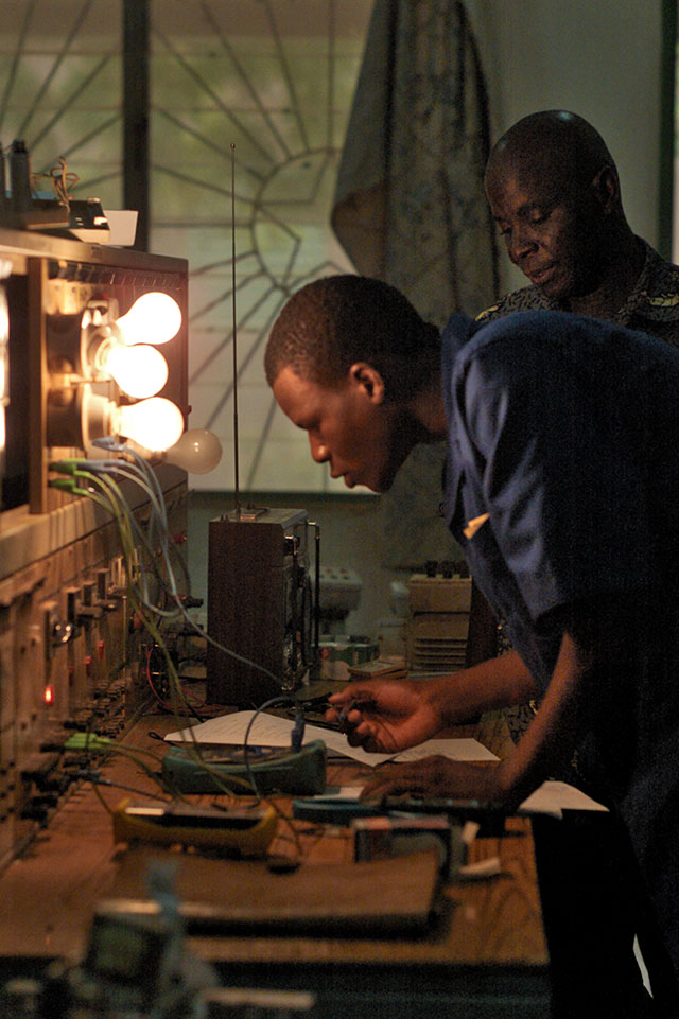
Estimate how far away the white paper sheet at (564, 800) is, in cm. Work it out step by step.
Edge pixels: (528, 798), (608, 810)
Physical size ≈ 9.0 cm
Size in the image = √((608 − 528)² + (810 − 798)²) = 81 px
Focal length ≈ 2470 px
Distance = focal length × physical size ÷ size in the image = 2470 × 9.0 ÷ 81 = 274.4 cm
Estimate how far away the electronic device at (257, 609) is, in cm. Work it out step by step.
Edge pixels: (262, 511), (258, 707)
Physical size ≈ 25.0 cm
Size in the image = √((262 − 258)² + (707 − 511)²) = 196 px
Distance = focal length × physical size ÷ size in the image = 2470 × 25.0 ÷ 196 = 315.1 cm
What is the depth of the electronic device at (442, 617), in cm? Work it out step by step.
Edge pixels: (439, 571), (435, 674)
Physical size ≈ 14.6 cm
Size in the image = √((439 − 435)² + (674 − 571)²) = 103 px
Distance = focal length × physical size ÷ size in the image = 2470 × 14.6 ÷ 103 = 350.1 cm
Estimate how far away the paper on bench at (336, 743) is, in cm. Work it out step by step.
Edge pixels: (196, 726), (499, 759)
Physical size ≈ 36.7 cm
Size in the image = √((499 − 196)² + (759 − 726)²) = 305 px
Distance = focal length × physical size ÷ size in the image = 2470 × 36.7 ÷ 305 = 297.2 cm
